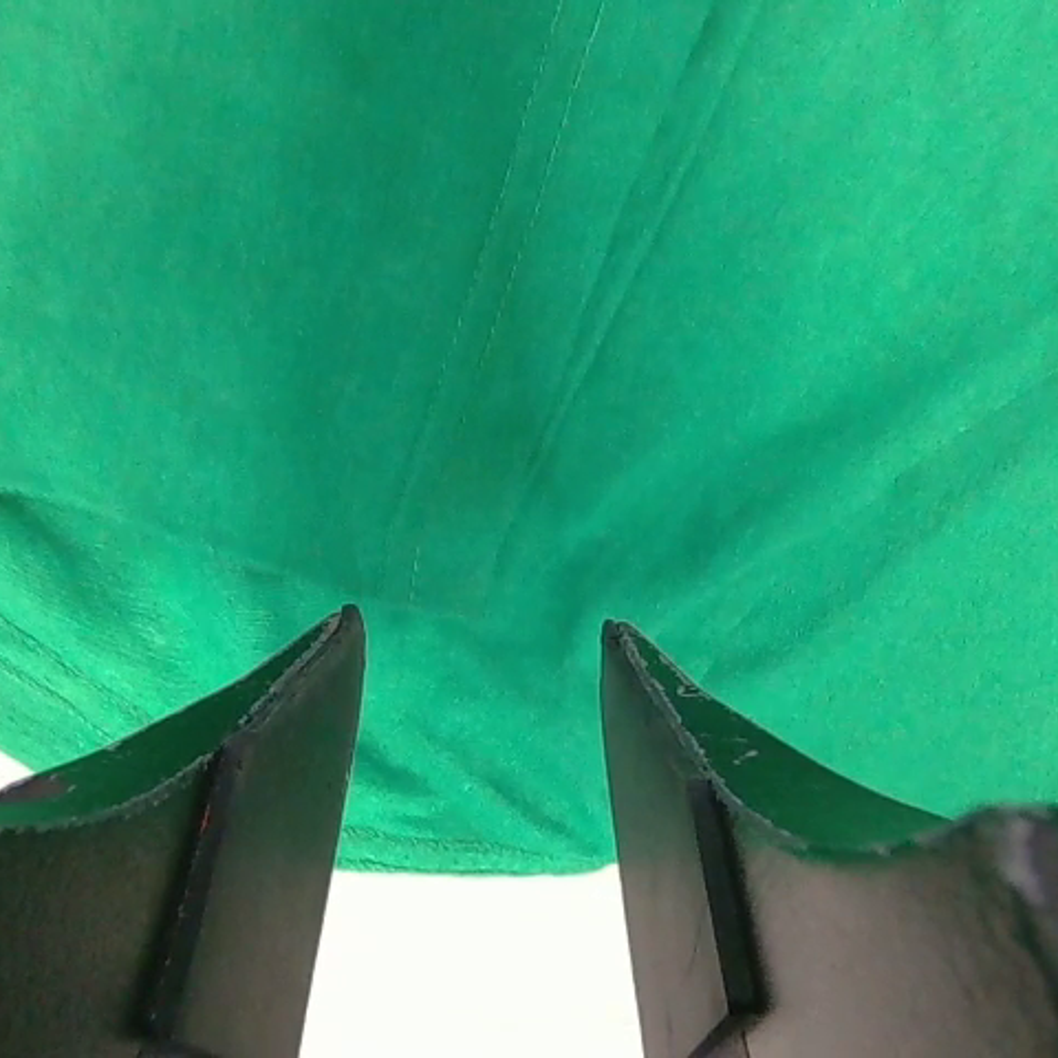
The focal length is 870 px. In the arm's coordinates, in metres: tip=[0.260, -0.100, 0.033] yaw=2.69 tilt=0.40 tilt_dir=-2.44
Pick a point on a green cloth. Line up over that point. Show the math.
Green cloth: pixel (695, 265)
Going straight down, the gripper lands at: (465, 567)
Error right in the picture ≈ 0.040 m
Error up in the picture ≈ 0.056 m
Picture right, in the arm's axes = (cos(yaw), sin(yaw)) = (cos(2.69), sin(2.69)) = (-0.900, 0.436)
Picture up, in the arm's axes = (-sin(yaw), cos(yaw)) = (-0.436, -0.900)
Move = error right · picture right + error up · picture up = 0.040 · (-0.900, 0.436) + 0.056 · (-0.436, -0.900) = (-0.060, -0.033) m
New position = tip + move = (0.260, -0.100) + (-0.060, -0.033) = (0.200, -0.133) m
Distance to move = √((-0.060)² + (-0.033)²) = 0.068 m
Lined up before moving (within 0.02 m)? 0.068 ≥ 0.02, so no
